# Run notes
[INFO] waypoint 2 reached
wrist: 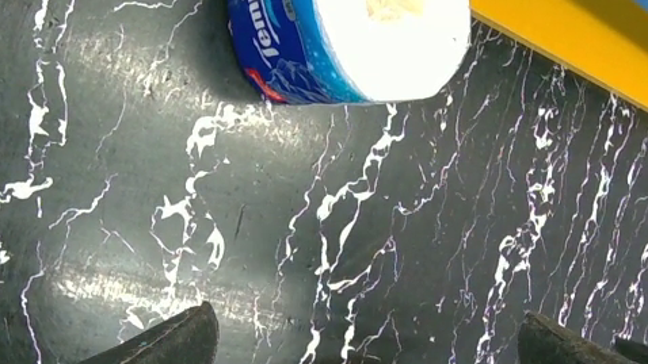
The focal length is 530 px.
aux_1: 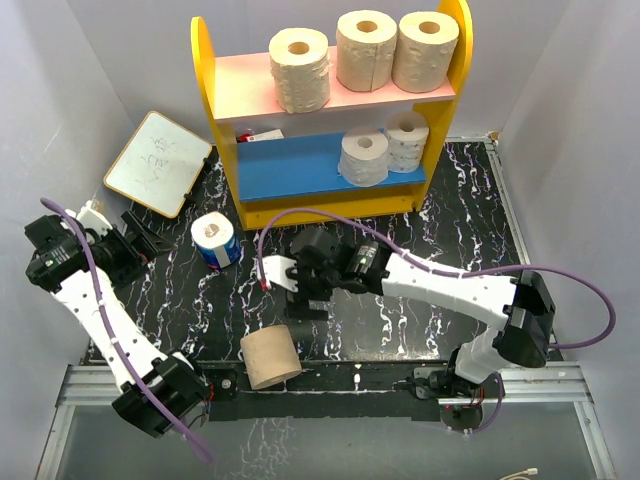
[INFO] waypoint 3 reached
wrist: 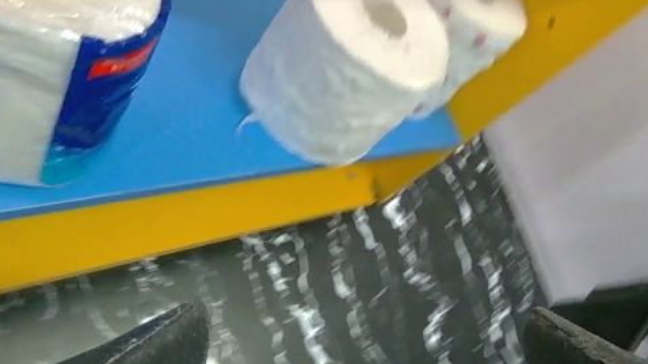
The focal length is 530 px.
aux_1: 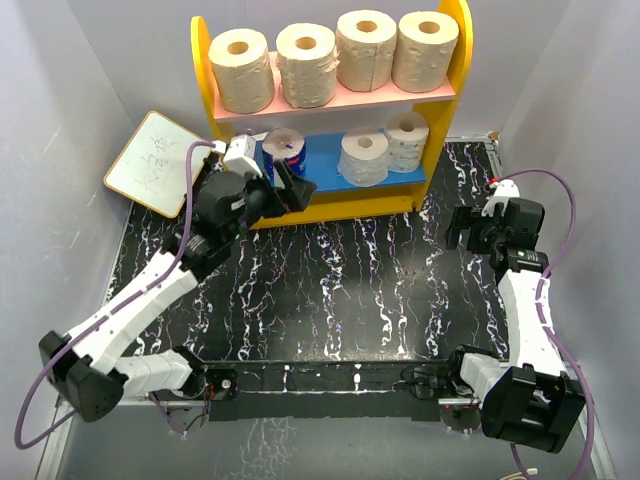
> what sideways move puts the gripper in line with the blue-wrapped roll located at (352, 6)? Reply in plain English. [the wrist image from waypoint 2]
0.3 inches to the left to line up with the blue-wrapped roll located at (352, 6).
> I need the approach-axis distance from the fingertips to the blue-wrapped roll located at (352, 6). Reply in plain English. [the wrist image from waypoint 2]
7.0 inches ahead.
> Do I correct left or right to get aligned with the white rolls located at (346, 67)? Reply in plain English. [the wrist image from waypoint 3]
I'd say left.
